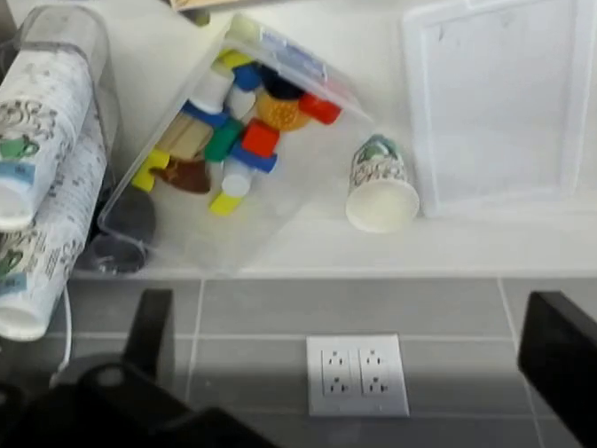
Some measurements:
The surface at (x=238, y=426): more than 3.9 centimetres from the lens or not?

Yes

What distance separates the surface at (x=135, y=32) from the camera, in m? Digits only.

0.747

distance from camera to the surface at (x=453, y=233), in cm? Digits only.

96.0

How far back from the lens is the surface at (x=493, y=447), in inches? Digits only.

30.2

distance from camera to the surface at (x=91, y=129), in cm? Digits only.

70.2

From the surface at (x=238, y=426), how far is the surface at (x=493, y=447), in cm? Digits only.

74.5

